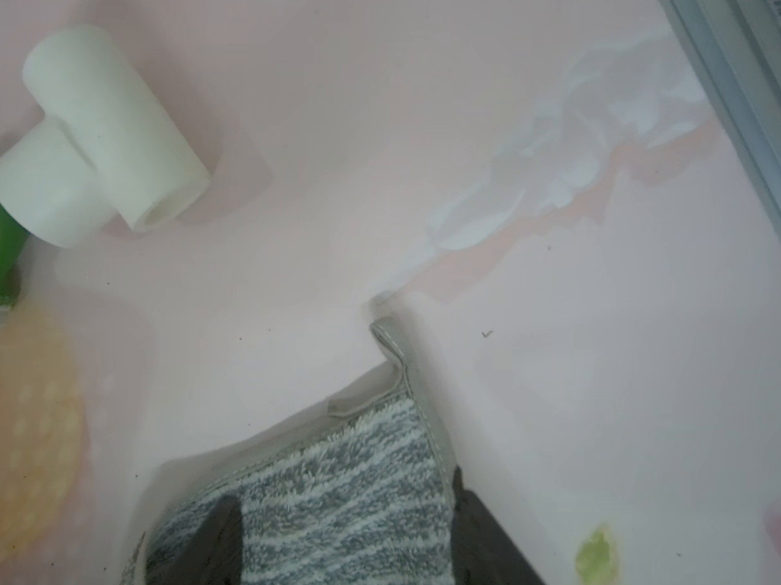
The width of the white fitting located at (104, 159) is 6.2 cm.
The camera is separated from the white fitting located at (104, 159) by 14.4 cm.
